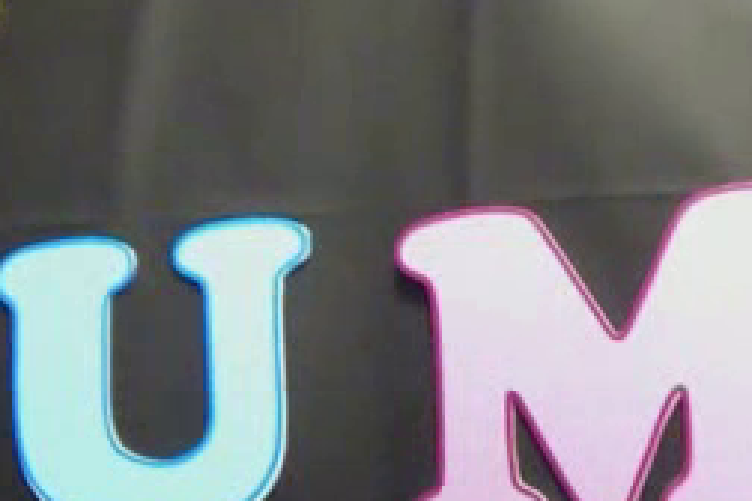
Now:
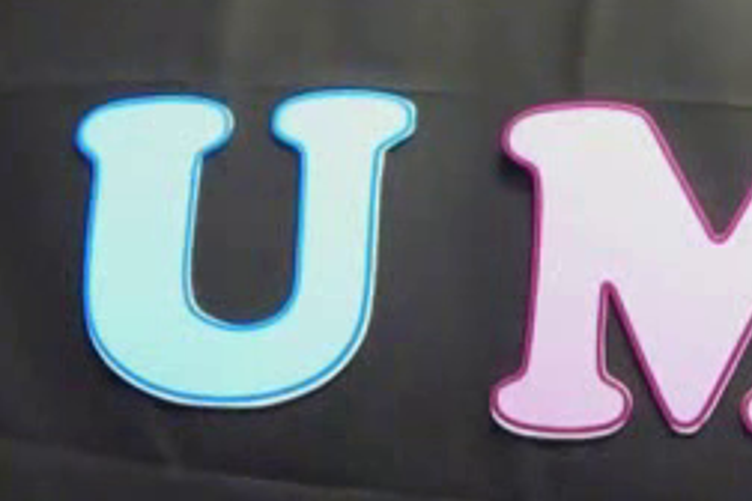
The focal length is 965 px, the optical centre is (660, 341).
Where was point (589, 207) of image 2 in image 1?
[486, 316]
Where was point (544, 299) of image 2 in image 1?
[452, 413]
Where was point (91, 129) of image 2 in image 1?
[5, 276]
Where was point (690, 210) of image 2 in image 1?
[588, 308]
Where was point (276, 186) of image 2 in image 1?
[183, 321]
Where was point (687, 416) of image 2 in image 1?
out of view
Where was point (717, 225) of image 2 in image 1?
[616, 321]
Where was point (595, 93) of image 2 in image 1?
[483, 198]
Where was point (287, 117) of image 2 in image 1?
[187, 251]
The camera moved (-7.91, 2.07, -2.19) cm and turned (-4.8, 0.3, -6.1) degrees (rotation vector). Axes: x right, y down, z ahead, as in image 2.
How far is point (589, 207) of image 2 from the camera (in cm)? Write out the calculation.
Match in image 1: (486, 316)
Lens distortion: too large to triangulate
Depth ≈ 77.9 cm
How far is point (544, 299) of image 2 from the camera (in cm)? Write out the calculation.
Match in image 1: (452, 413)
Lens distortion: too large to triangulate
Depth ≈ 78.1 cm
